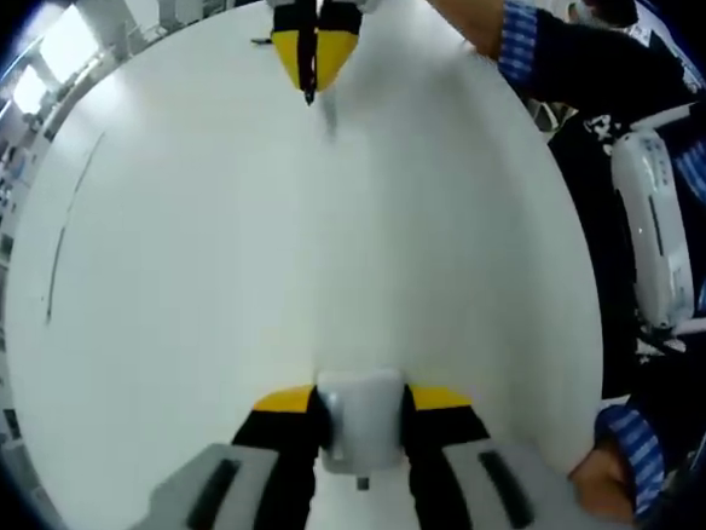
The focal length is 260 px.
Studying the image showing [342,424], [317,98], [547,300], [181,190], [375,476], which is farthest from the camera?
[317,98]

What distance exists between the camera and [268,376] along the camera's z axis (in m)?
0.123

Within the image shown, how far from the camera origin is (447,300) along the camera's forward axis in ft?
0.435

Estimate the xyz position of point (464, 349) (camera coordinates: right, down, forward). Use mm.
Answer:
(61, 46, 125)

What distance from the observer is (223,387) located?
121 millimetres

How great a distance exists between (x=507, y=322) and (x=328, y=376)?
0.106 m

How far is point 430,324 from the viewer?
12.9 cm

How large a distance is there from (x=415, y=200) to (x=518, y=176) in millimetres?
92

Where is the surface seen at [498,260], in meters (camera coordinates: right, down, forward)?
(0.089, -0.003, 0.138)

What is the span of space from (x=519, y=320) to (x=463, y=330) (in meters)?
0.040

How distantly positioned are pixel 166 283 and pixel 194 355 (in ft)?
0.176

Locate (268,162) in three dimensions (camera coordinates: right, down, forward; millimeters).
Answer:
(-59, -72, 162)

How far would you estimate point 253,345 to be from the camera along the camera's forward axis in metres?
0.128

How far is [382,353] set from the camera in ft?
0.413

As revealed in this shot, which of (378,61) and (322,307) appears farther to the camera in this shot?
(378,61)

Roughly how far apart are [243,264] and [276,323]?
41mm

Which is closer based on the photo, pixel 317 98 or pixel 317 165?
pixel 317 165

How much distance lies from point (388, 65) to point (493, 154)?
13.9 centimetres

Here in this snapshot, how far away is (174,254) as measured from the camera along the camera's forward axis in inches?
5.72

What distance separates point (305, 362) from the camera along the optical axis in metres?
0.126

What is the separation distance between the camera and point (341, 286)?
0.448 feet

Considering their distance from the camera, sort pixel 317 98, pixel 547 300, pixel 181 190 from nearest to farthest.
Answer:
1. pixel 547 300
2. pixel 181 190
3. pixel 317 98

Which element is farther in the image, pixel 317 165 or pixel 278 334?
pixel 317 165
